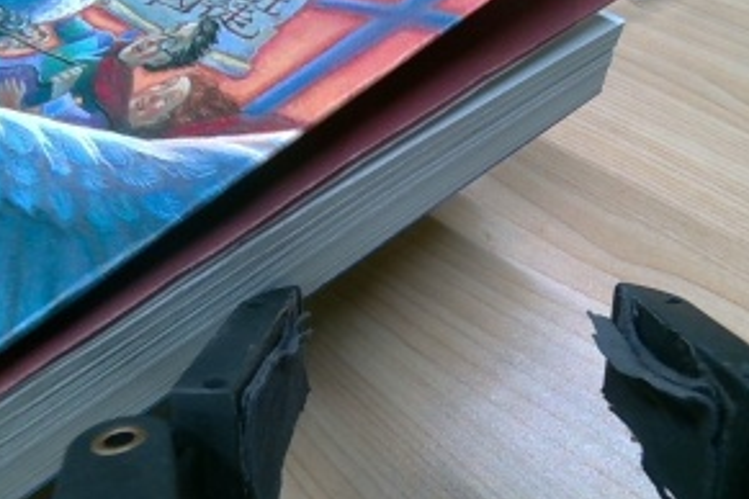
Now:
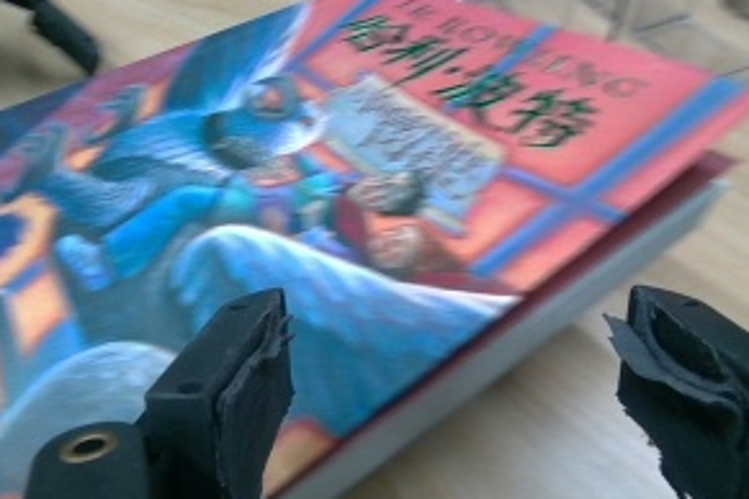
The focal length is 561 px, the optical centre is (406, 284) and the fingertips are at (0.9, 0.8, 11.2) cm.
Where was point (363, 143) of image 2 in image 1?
[153, 0]
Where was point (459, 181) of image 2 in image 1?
[258, 19]
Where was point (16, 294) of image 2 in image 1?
out of view
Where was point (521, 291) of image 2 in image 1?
[304, 124]
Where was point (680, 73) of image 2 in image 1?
out of view
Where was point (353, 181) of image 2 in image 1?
[128, 40]
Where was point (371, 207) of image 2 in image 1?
[142, 64]
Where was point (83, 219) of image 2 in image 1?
out of view
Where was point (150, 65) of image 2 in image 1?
out of view
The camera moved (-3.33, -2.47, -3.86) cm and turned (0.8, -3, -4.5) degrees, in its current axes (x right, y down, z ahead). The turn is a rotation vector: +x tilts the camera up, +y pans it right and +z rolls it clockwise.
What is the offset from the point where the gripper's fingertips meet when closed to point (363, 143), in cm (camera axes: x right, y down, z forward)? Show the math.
Match in image 1: (153, 0)
Lens distortion: small
With the camera's turn undone = (153, 0) rotated by (-0.8, 3, 4.5) degrees = (211, -2)
Parallax in x = 211 - 363 = -152 px
Pixels from centre = 211 - 406 = -195 px
Depth = (focal length · move right - pixels from centre · move ahead) / parallax = (561 · (-3.33) - (-195) · (-3.86)) / (-152) = (-1868.13 - 752.7) / (-152) = -2620.83 / (-152) = 17.2 cm
Right of the camera = (x - centre x) · depth / focal length = (363 - 406) · 17.2 / 561 = -1.3 cm
Down from the camera = (y - centre y) · depth / focal length = (143 - 284) · 17.2 / 561 = -4.3 cm
From the fingertips = (right, down, depth) - fingertips = (-1.3, -4.3, 17.2) - (0.9, 0.8, 11.2) = (-2.2, -5.1, 6.0) cm
Between the fingers? no
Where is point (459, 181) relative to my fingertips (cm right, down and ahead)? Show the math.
Match in image 1: (258, 19)
Lens distortion: small
With the camera's turn undone = (258, 19) rotated by (-0.8, 3, 4.5) degrees = (310, 22)
Parallax in y = 22 - 181 = -159 px
Pixels from centre = 22 - 284 = -262 px
Depth = (focal length · move down - pixels from centre · move ahead) / parallax = (561 · (-2.47) - (-262) · (-3.86)) / (-159) = (-1385.67 - 1011.32) / (-159) = -2396.99 / (-159) = 15.1 cm
Right of the camera = (x - centre x) · depth / focal length = (459 - 406) · 15.1 / 561 = 1.4 cm
Down from the camera = (y - centre y) · depth / focal length = (181 - 284) · 15.1 / 561 = -2.8 cm
From the fingertips = (right, down, depth) - fingertips = (1.4, -2.8, 15.1) - (0.9, 0.8, 11.2) = (0.5, -3.6, 3.9) cm
Between the fingers? no
